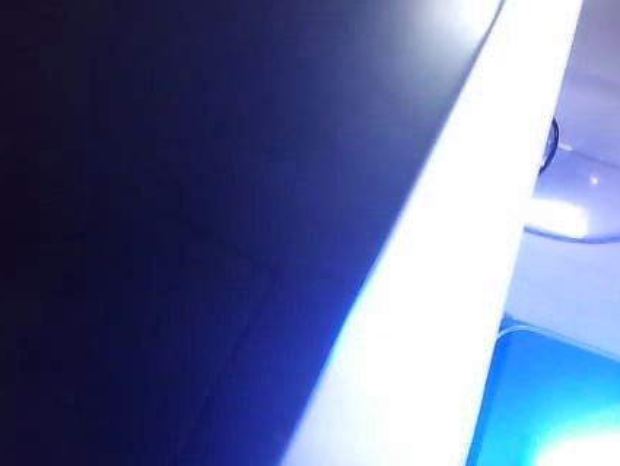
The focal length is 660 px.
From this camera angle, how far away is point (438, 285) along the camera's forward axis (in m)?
0.159

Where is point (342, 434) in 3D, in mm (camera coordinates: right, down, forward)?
(7, 46, 148)

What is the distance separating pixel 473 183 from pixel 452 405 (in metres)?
0.056

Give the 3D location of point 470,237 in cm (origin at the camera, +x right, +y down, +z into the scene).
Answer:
(4.0, 0.1, 16.3)

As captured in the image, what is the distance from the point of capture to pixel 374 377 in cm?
15.2

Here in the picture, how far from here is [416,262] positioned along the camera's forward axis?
0.161 meters

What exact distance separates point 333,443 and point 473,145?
82mm

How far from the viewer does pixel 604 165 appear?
3.475 feet

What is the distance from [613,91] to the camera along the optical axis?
3.673 feet

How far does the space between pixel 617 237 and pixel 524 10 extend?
904mm

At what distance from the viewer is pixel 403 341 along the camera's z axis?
15.5 cm

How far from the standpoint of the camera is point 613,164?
105.1 centimetres

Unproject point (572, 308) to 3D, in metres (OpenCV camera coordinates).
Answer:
(0.397, 0.115, 0.975)

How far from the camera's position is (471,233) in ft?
0.535

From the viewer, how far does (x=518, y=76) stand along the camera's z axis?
175mm

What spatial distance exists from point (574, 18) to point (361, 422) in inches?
4.87

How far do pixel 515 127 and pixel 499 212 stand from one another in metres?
0.024

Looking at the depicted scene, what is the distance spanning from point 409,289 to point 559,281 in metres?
0.932
